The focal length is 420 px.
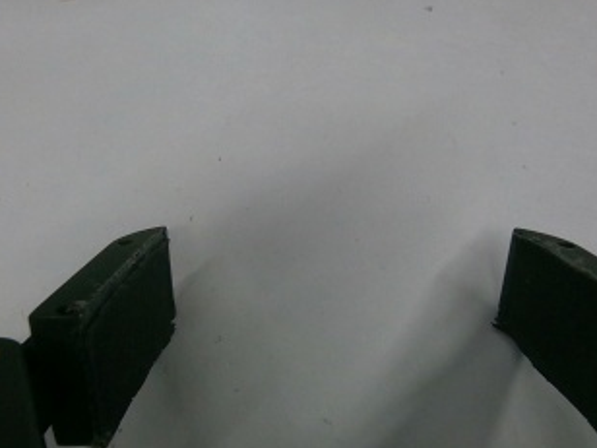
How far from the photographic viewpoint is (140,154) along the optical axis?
12.8 centimetres

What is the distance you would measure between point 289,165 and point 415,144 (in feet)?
0.130

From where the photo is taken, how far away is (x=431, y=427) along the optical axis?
9.4cm

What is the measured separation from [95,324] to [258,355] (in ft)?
0.156

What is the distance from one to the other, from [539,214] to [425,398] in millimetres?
62

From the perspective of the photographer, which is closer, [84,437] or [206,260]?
[84,437]

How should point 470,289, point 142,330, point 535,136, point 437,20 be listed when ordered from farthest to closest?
point 437,20 → point 535,136 → point 470,289 → point 142,330

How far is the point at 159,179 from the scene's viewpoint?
0.124 meters

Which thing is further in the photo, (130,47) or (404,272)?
(130,47)

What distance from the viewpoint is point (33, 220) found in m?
0.118

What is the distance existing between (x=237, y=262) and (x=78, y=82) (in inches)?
3.44

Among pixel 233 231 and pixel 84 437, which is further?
pixel 233 231

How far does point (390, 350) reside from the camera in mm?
102

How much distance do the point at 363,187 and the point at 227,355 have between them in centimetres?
6.0

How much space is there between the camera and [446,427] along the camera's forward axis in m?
0.094

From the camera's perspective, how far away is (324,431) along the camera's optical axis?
9.4 centimetres

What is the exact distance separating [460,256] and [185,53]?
114 millimetres

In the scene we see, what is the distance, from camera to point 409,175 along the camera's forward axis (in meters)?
0.125

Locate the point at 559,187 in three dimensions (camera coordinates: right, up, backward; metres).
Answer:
(0.077, 0.011, -0.123)

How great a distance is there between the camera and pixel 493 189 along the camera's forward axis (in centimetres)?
12.2

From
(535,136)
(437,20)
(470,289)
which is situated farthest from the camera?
(437,20)

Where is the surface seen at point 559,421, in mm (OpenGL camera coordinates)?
(58, -44, -92)

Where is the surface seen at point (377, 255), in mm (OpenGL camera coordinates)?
(21, -8, -113)
